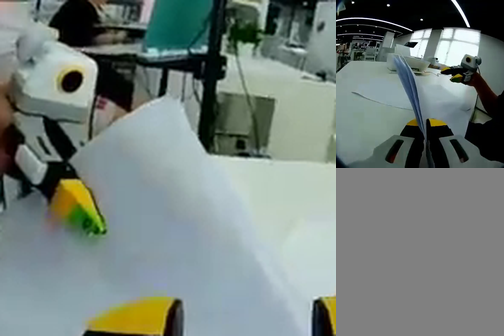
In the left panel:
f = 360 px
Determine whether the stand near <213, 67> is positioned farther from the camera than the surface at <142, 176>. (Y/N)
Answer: Y.
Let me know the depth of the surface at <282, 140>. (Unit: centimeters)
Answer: 203
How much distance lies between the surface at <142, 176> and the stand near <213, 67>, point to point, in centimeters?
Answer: 68
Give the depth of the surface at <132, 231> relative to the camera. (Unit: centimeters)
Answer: 27
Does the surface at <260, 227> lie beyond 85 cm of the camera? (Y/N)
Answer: N.
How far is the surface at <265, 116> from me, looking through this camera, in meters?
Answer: 2.08
